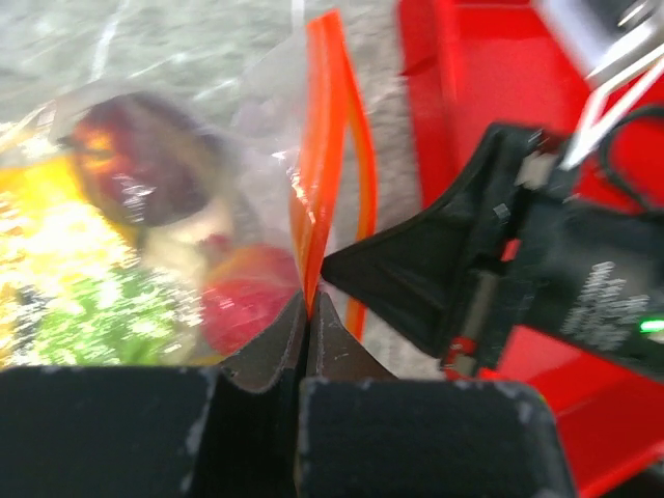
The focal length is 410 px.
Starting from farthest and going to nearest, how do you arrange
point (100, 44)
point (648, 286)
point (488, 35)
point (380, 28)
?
1. point (488, 35)
2. point (380, 28)
3. point (100, 44)
4. point (648, 286)

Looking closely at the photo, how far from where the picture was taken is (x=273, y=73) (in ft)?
0.94

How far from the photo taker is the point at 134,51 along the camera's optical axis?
0.26m

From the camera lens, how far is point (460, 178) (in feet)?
0.52

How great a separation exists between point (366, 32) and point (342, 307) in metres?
0.22

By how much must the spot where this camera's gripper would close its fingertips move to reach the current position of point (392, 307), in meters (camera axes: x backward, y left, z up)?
(-0.048, -0.036, -0.009)

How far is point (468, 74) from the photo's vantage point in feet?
1.13

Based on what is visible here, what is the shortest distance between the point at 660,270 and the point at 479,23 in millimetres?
296

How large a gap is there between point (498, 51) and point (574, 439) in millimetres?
365

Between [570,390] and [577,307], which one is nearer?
[577,307]

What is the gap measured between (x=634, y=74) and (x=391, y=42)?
0.23 metres

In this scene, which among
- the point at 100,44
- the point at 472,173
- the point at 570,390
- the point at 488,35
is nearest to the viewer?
the point at 472,173

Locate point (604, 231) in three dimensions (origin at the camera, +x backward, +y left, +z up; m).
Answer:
(-0.138, -0.094, 0.007)

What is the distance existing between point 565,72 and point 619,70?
1.019 feet

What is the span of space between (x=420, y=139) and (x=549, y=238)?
202 millimetres

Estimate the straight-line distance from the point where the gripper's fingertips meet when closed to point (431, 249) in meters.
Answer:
0.06

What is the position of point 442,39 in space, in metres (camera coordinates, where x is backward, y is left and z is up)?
(-0.248, -0.069, 0.130)

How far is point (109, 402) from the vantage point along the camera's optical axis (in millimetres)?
32

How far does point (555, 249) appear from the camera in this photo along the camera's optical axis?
140 millimetres

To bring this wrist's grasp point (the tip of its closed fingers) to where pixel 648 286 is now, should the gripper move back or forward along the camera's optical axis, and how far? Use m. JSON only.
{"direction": "back", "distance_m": 0.020}

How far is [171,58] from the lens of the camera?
0.26 metres

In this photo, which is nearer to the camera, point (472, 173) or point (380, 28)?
point (472, 173)

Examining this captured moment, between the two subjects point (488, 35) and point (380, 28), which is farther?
point (488, 35)

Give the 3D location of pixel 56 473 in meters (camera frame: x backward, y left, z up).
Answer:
(-0.029, 0.019, -0.016)

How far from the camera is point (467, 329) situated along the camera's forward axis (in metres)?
0.16

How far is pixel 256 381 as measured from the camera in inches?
2.79

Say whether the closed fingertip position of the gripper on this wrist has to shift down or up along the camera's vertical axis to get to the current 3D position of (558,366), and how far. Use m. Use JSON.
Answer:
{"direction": "down", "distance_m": 0.100}
